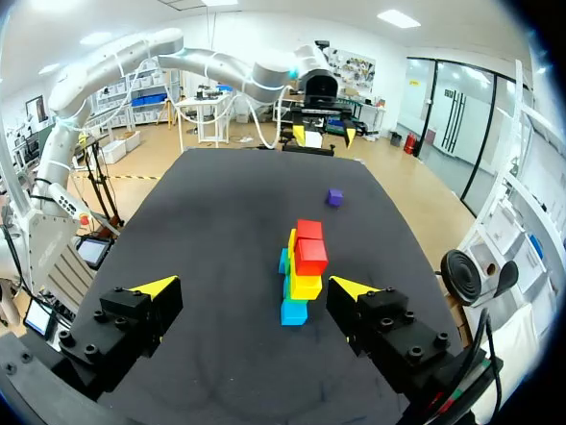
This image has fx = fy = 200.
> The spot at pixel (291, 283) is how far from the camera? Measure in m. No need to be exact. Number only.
0.23
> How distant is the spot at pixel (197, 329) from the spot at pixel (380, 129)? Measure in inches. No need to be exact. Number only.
202
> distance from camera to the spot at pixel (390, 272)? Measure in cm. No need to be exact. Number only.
35
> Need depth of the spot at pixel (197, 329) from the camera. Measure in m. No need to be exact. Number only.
0.23
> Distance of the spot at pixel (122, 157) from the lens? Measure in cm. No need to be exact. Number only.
222
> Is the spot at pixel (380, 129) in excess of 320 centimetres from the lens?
yep
